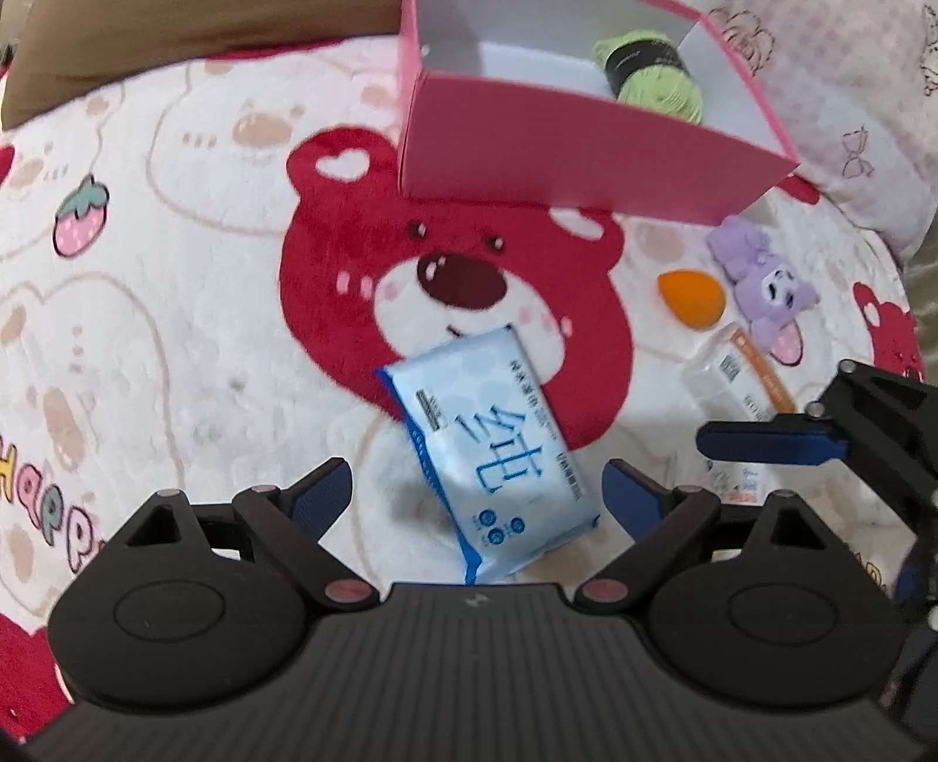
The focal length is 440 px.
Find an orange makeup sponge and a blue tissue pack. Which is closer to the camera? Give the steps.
Orange makeup sponge: at (689, 296), depth ≈ 27.5 cm
Blue tissue pack: at (489, 452), depth ≈ 20.7 cm
Comparison: 20.7 < 27.5
Closer: blue tissue pack
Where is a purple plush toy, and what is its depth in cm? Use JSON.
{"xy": [761, 288], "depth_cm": 28.7}
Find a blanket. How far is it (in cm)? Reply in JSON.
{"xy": [176, 352], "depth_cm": 21.1}
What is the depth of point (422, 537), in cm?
20.8
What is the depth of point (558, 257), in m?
0.28
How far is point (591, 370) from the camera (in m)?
0.26
